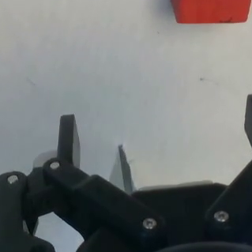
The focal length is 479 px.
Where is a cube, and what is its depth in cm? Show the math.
Pixel: (212, 2)
Edges: (171, 4), (250, 4)
Size in pixels = 250 - 171 = 79 px
Actual size ≈ 5.6 cm
Distance = focal length × actual size / size in pixels = 479 × 5.6 / 79 = 34.0 cm
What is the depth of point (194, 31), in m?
0.400
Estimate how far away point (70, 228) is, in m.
0.549
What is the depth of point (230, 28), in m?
0.399
